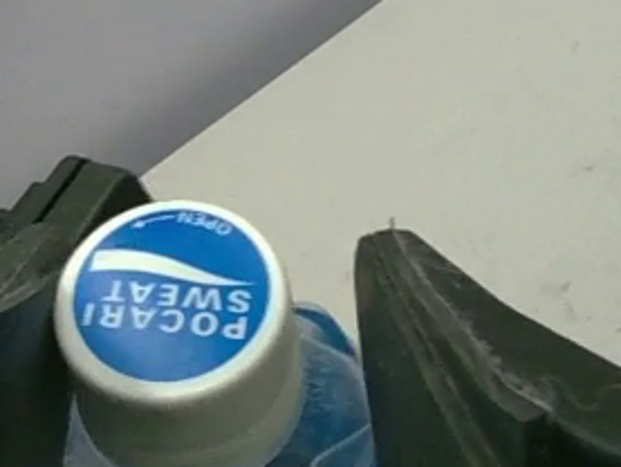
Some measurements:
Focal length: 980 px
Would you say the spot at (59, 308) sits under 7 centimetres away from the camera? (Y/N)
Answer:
N
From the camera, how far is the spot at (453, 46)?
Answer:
Somewhere near 81.8 centimetres.
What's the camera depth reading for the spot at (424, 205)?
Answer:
Around 70.8 centimetres.
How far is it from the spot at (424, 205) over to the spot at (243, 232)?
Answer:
I get 59.3 centimetres.
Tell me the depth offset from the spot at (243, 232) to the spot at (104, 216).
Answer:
6.9 centimetres behind.
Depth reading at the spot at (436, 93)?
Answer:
Depth: 78.3 centimetres.
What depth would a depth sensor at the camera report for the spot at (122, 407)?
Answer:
Looks like 11.3 centimetres.
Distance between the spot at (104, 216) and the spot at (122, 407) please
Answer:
Around 8.4 centimetres, point to point.
